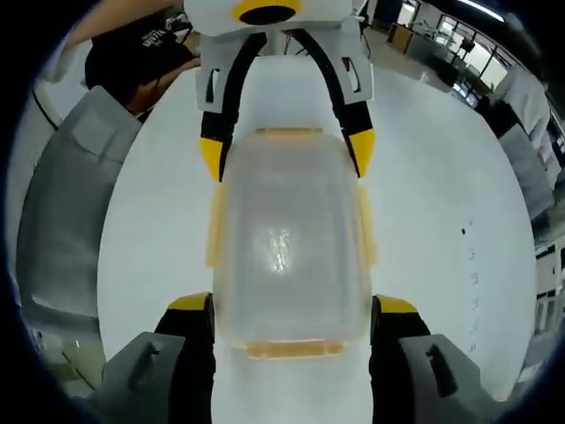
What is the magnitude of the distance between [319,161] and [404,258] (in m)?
0.15

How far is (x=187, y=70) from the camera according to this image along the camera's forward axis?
362 mm

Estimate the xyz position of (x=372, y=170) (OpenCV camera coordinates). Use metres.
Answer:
(0.112, -0.060, 0.231)

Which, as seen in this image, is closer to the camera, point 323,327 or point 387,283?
point 323,327

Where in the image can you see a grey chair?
(71, 203)

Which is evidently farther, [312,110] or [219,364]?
[312,110]

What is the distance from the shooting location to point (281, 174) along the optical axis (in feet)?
0.58

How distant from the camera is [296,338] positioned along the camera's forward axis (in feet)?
0.41

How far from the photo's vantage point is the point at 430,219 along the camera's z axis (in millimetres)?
208

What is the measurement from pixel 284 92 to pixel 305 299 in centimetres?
33.3

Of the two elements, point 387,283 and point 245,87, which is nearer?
point 387,283

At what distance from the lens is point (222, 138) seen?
0.13 m

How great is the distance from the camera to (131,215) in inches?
7.87

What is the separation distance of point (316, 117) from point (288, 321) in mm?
275

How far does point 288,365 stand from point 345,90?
0.25m

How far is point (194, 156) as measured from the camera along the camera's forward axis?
0.23m

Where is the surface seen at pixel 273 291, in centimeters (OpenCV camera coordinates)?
(-1.3, 6.2, 14.1)

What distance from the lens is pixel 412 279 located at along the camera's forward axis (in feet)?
0.59
